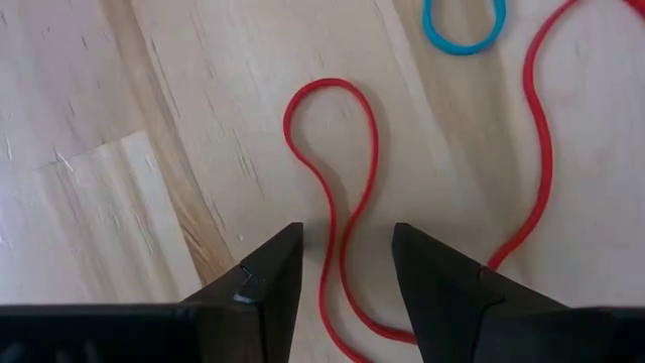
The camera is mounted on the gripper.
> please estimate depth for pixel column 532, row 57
Its depth is about 11.0 cm.
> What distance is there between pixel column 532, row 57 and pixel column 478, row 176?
I get 4.4 cm.
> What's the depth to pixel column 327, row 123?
About 11.2 cm.
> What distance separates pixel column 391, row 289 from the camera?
11.3 cm from the camera.
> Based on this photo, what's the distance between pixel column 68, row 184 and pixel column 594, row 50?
Straight line: 18.8 cm.
